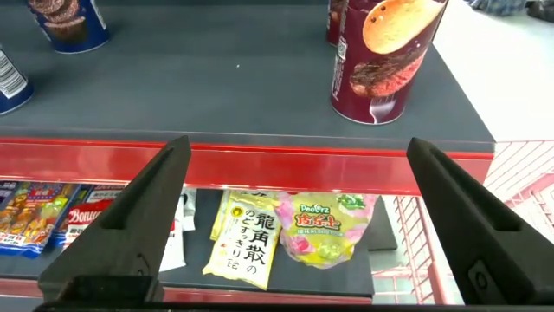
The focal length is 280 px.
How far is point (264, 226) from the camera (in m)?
0.61
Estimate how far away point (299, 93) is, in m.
0.28
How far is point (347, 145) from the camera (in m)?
0.23
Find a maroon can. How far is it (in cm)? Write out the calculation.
Position in the image: (380, 61)
Opposite edges: (337, 51), (421, 64)
Size in the image = sqrt((421 - 337)^2 + (64 - 51)^2) = 85 px
Physical size ≈ 6.2 cm
Depth = focal length * physical size / size in the image = 280 * 6.2 / 85 = 20.4 cm
